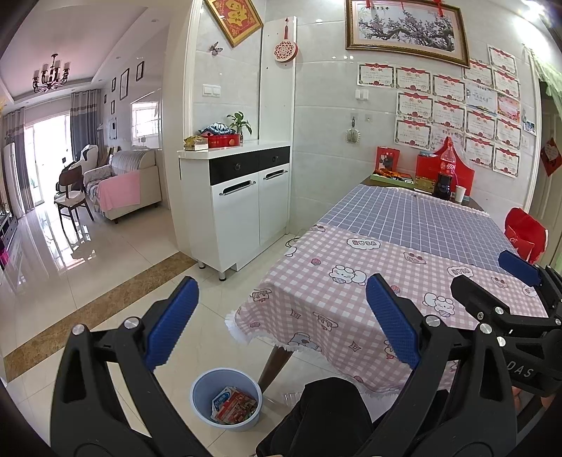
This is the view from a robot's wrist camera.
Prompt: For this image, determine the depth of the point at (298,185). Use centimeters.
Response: 187.8

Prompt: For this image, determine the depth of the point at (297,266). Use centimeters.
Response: 45.9

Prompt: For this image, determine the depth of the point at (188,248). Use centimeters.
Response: 159.7

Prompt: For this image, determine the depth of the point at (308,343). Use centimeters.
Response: 45.6

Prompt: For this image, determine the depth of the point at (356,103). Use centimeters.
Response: 139.0

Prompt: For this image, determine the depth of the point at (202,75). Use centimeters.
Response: 117.4

